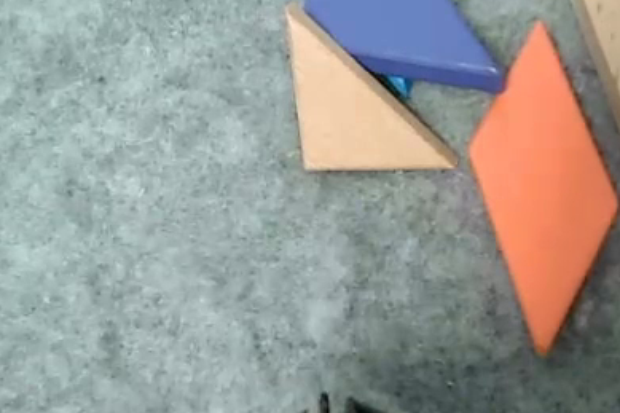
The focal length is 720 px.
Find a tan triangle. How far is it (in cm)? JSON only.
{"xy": [351, 117], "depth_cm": 14.7}
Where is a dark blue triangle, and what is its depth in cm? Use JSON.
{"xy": [392, 0], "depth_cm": 15.6}
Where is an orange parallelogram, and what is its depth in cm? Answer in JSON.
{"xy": [542, 198], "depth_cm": 14.1}
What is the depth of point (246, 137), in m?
0.160
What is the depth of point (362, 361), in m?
0.145
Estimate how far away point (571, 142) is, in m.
0.141
